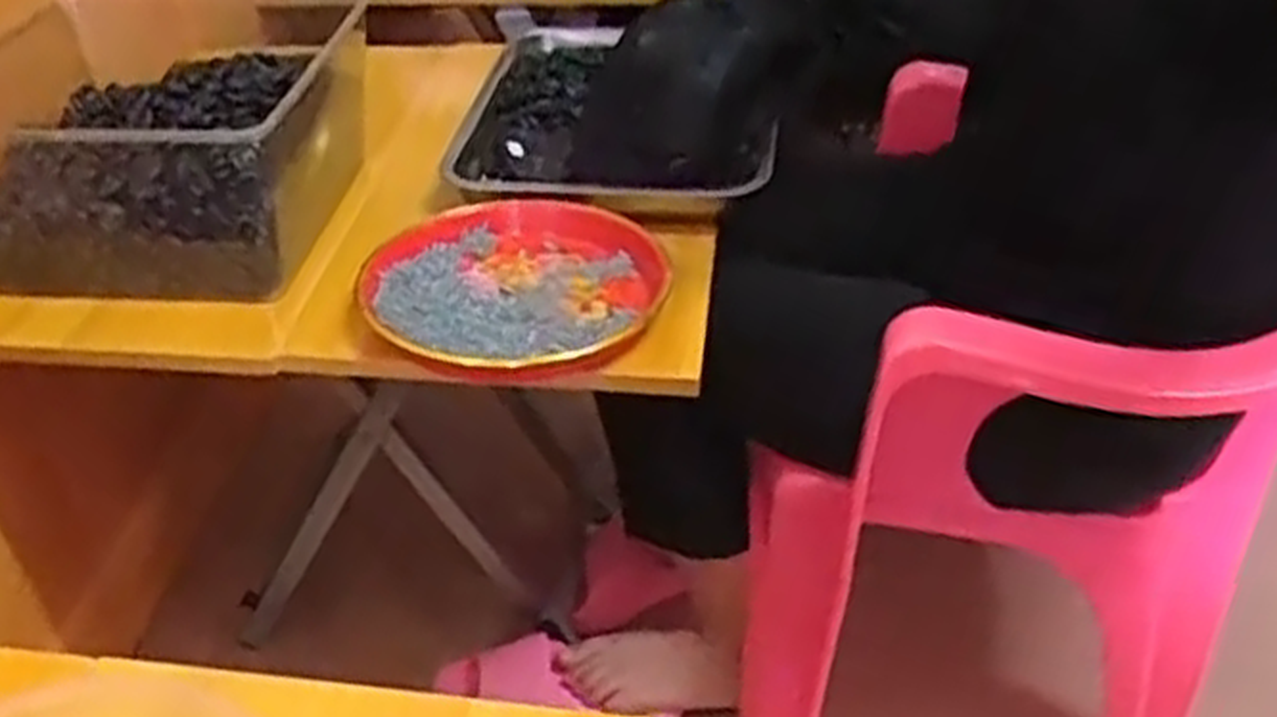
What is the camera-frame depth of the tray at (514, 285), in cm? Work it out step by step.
Opposite edges: (356, 285), (669, 285)
True size parallel to the image plane: about 22.5 cm
Size in the image = 669 - 356 = 313 px
Focal length: about 1230 px
Depth = focal length * true size / size in the image = 1230 * 22.5 / 313 = 88.4 cm
